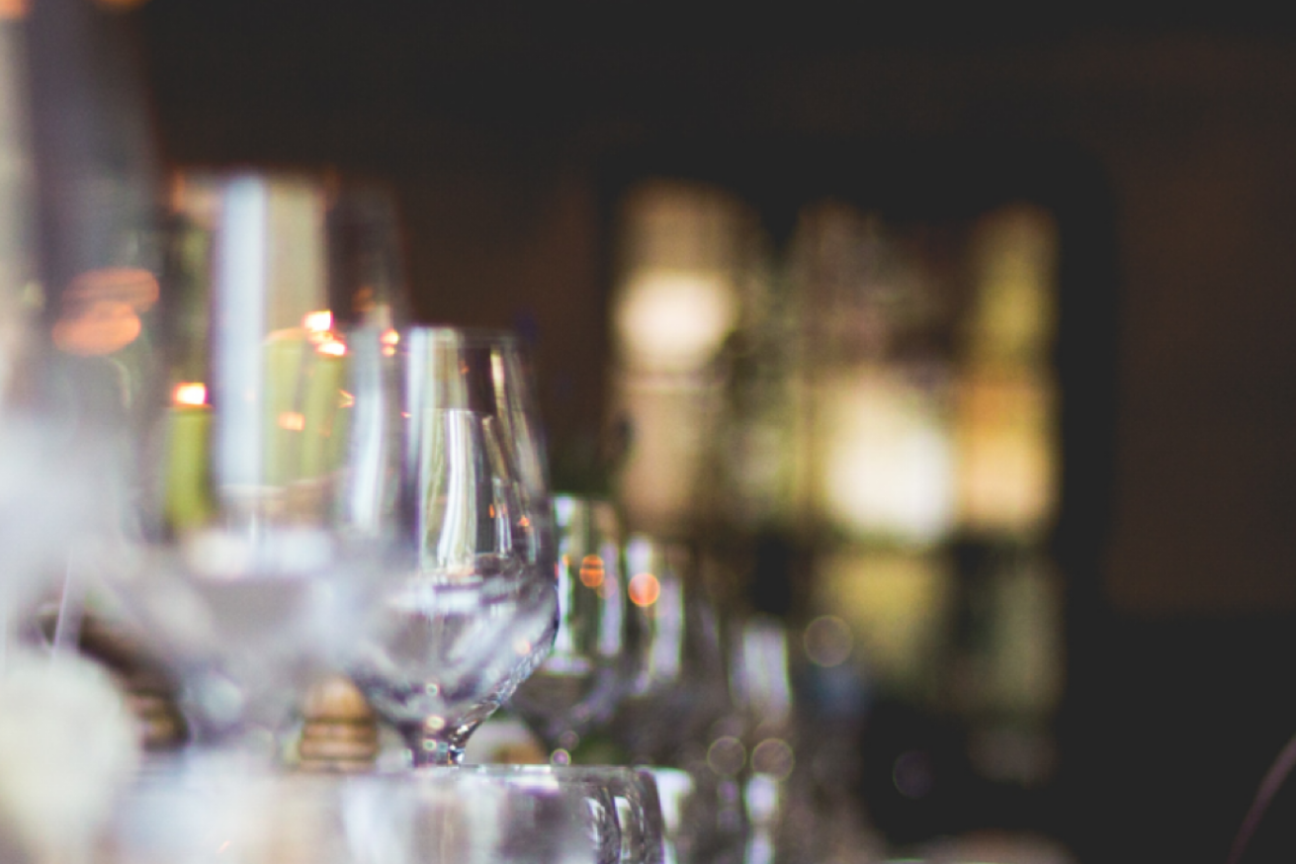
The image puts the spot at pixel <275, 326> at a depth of 896 millimetres.
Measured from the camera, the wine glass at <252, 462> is 874 millimetres away.
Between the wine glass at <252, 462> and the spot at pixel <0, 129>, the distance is 121 millimetres.
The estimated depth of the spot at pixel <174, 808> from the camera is 777 millimetres.
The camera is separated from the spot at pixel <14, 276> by 802 millimetres.
